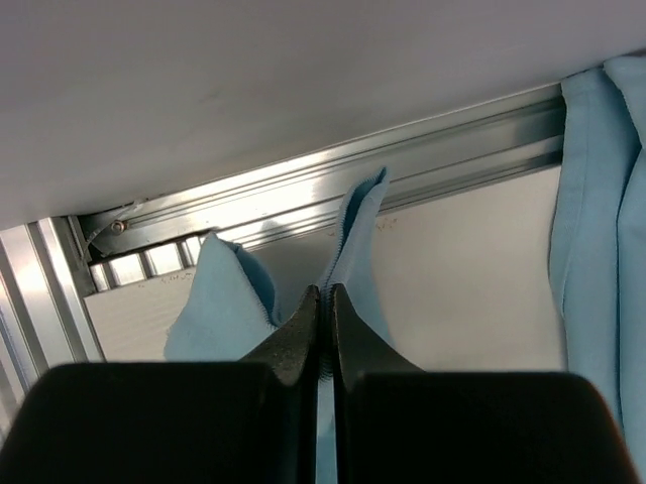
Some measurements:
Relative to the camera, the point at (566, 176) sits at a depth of 27.5 cm.
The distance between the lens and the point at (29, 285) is 28.1 cm.
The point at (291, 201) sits 29.7 cm from the camera.
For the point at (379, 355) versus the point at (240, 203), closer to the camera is the point at (379, 355).
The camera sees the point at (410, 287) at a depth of 28.3 cm.
